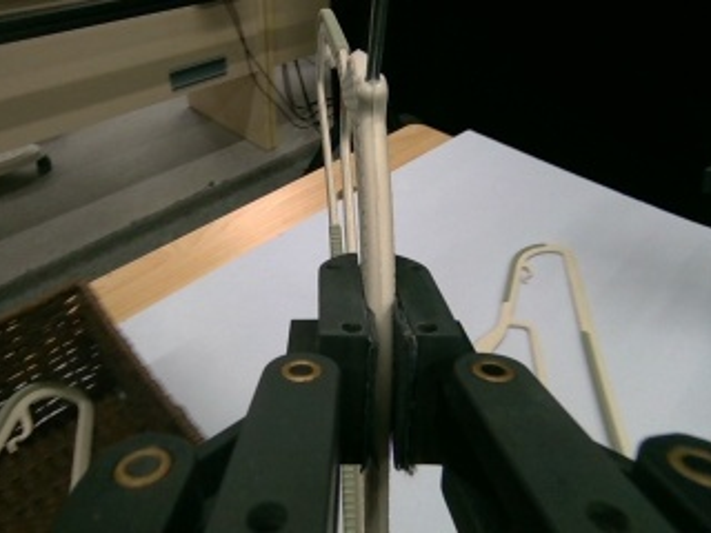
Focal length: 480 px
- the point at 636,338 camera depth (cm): 48.1
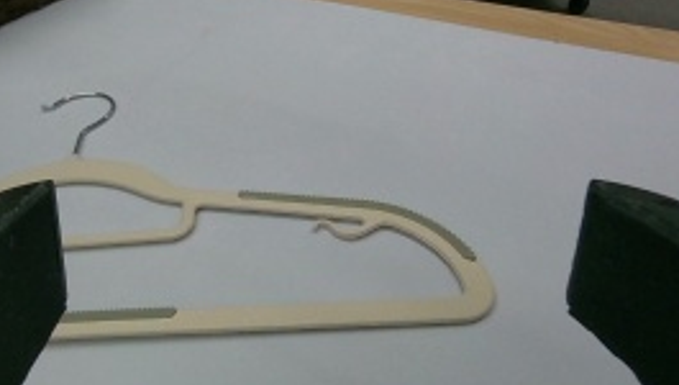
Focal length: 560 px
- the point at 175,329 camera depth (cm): 22.7
